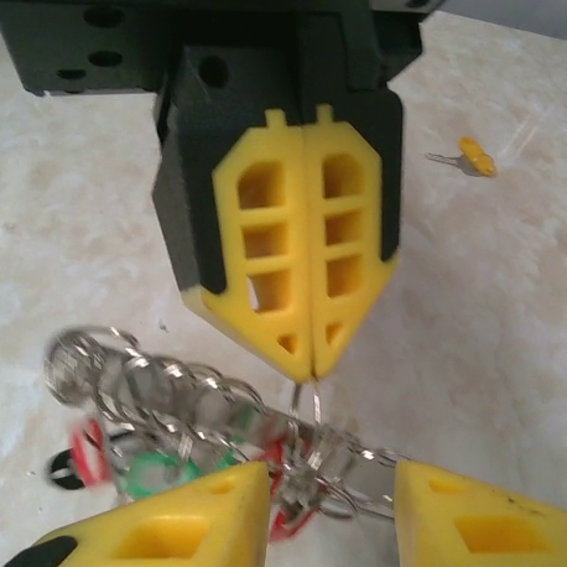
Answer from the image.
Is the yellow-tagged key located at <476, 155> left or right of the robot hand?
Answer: Right
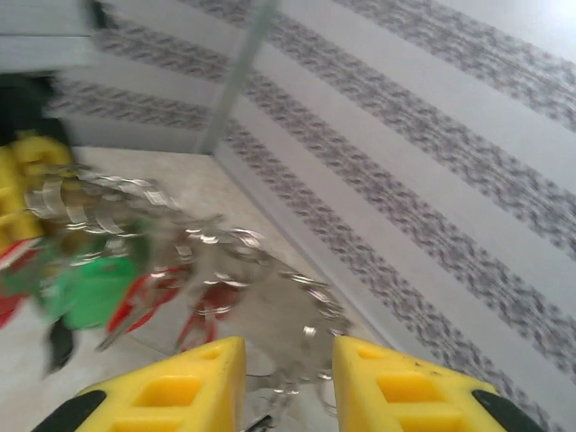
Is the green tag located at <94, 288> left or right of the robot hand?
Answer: Left
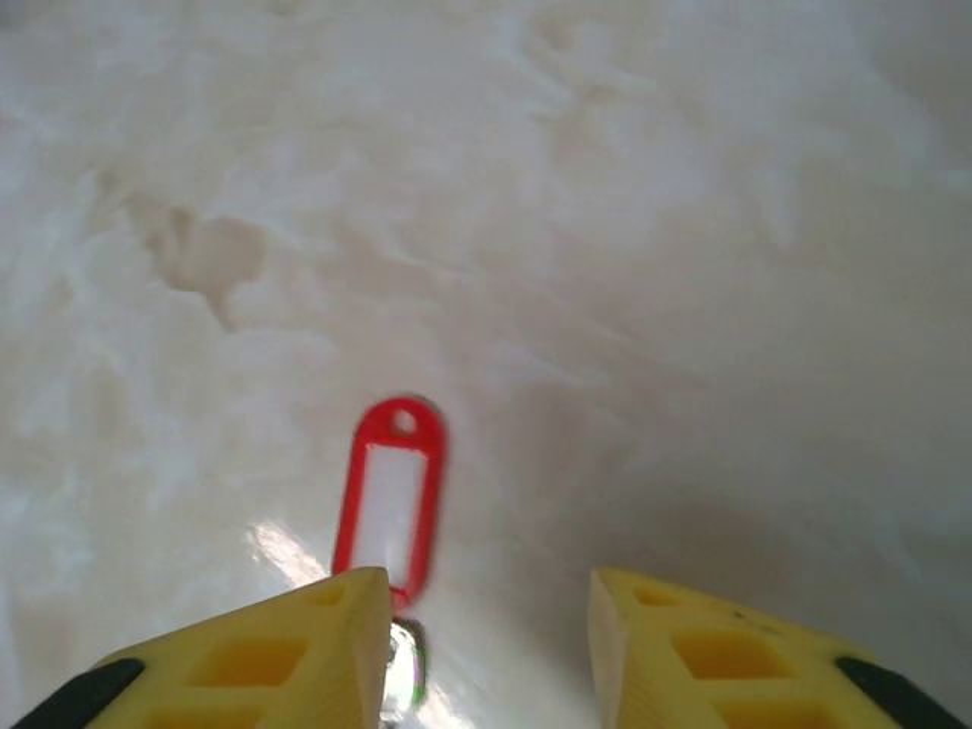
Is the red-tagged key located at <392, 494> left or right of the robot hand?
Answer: Left
